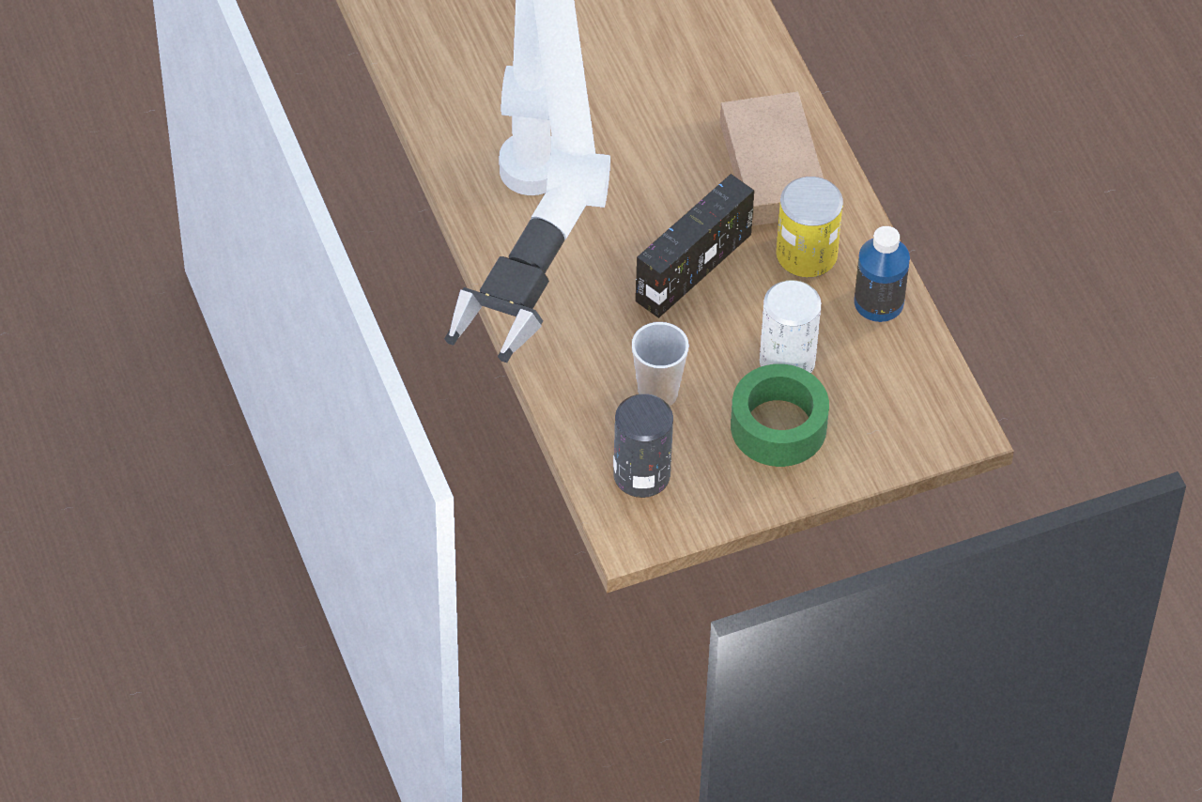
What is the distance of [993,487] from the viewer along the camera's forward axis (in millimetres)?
5443

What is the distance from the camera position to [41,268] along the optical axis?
563.6 cm

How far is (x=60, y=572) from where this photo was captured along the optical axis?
534.3cm

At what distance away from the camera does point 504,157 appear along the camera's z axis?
485.9 centimetres

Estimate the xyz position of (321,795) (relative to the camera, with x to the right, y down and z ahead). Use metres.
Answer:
(-0.359, 0.508, 5.152)

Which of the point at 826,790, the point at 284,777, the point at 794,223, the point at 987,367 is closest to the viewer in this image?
the point at 826,790

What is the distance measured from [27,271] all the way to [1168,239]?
5.299 ft

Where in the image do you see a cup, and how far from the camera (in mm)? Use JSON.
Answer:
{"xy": [659, 360], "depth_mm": 4688}

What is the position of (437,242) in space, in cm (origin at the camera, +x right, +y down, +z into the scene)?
(-23.2, -22.4, 567.2)

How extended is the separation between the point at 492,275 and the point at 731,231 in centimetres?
43.0

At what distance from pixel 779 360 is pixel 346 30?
1.443m

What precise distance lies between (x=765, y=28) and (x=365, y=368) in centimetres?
86.4

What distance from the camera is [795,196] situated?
4735 mm

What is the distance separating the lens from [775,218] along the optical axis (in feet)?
15.890

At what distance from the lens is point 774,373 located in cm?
466.2

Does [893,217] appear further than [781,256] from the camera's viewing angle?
Yes

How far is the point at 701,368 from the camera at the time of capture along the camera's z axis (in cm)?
472.4

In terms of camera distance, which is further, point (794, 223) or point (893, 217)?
point (893, 217)
